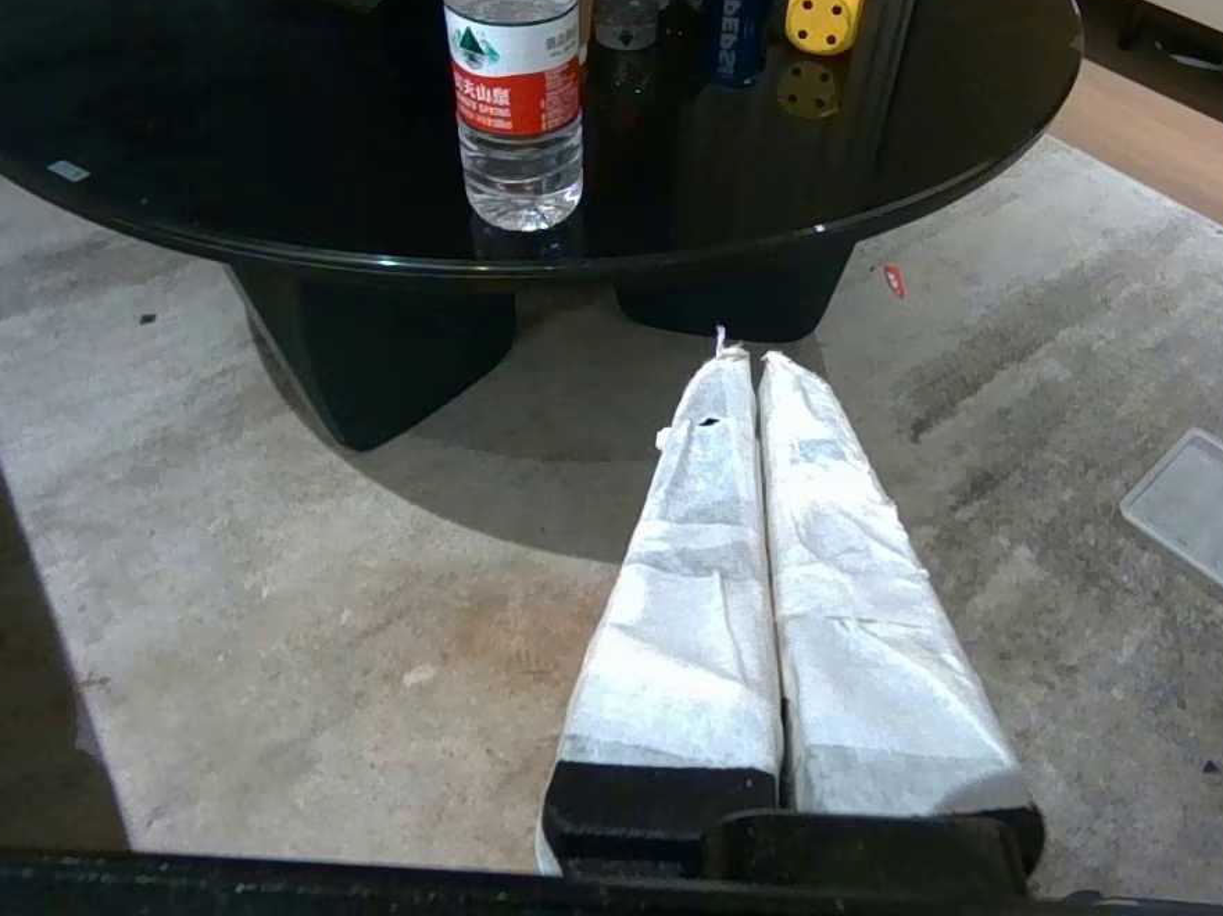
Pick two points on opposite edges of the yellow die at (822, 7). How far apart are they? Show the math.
Real size ≈ 5.2 cm
Endpoints: (789, 1), (862, 15)
Apparent size = sqrt((862 - 789)^2 + (15 - 1)^2) = 74 px
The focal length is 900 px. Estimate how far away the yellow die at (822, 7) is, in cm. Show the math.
Distance from the camera = focal length * real size / apparent size = 900 * 5.2 / 74 = 63.2 cm
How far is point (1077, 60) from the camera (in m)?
0.673
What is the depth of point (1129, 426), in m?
1.019
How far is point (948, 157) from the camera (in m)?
0.568
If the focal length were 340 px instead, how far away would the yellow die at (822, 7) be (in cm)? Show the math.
Distance from the camera = focal length * real size / apparent size = 340 * 5.2 / 74 = 23.9 cm
